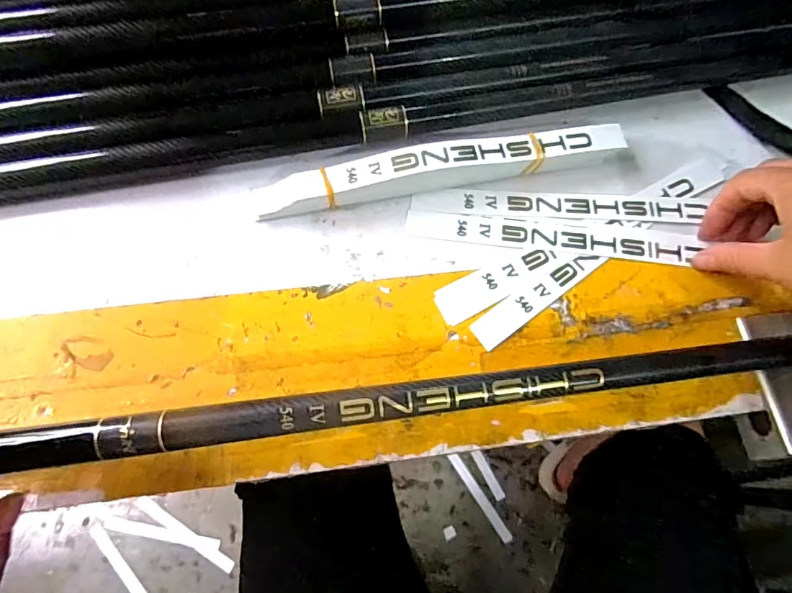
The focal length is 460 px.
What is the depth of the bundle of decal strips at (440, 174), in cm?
31.5
